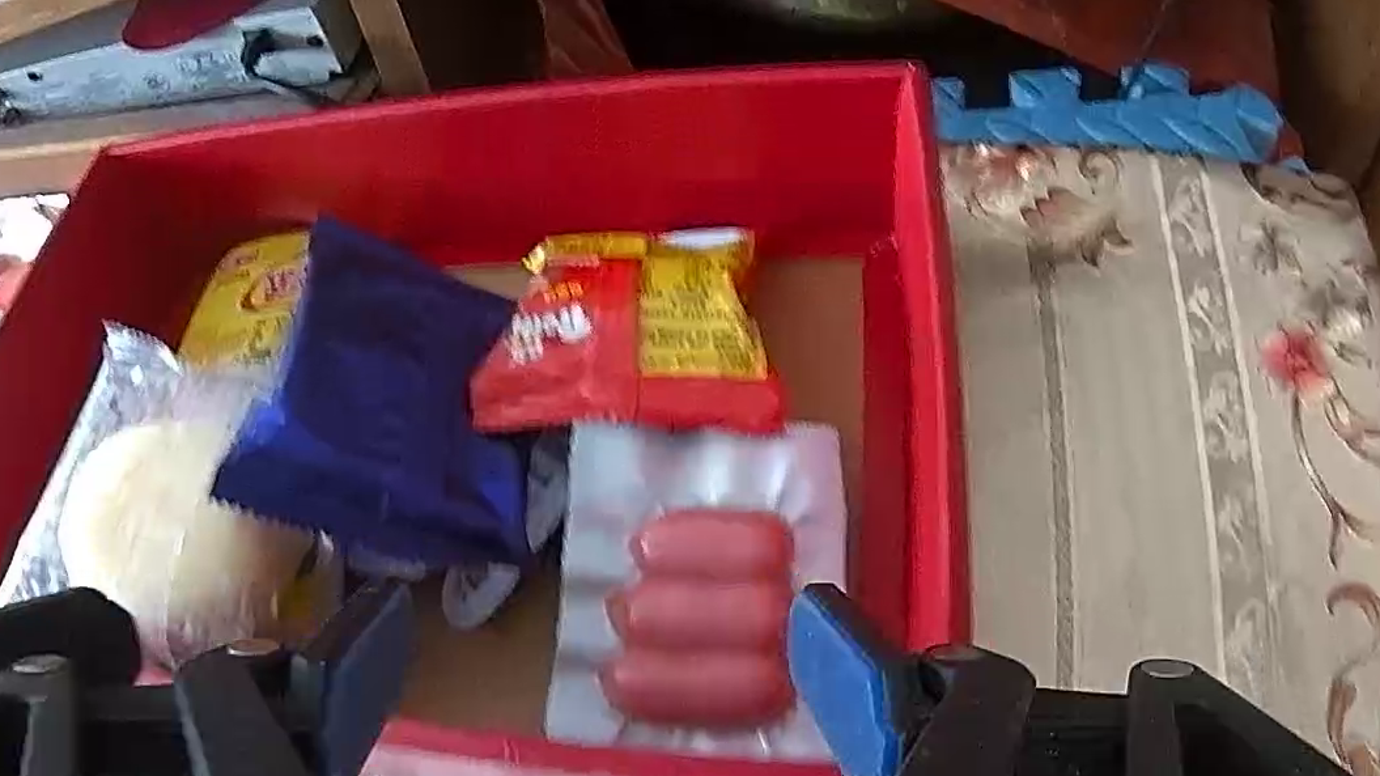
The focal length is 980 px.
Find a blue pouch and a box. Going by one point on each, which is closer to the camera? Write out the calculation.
Blue pouch: at (361, 449), depth ~ 22.3 cm
Box: at (819, 160), depth ~ 27.4 cm
Depths: 22.3 < 27.4
Closer: blue pouch
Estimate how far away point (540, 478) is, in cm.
23.8
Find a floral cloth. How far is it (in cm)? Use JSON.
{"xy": [1204, 449], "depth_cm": 23.1}
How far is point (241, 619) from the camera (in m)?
0.206
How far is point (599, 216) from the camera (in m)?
0.307
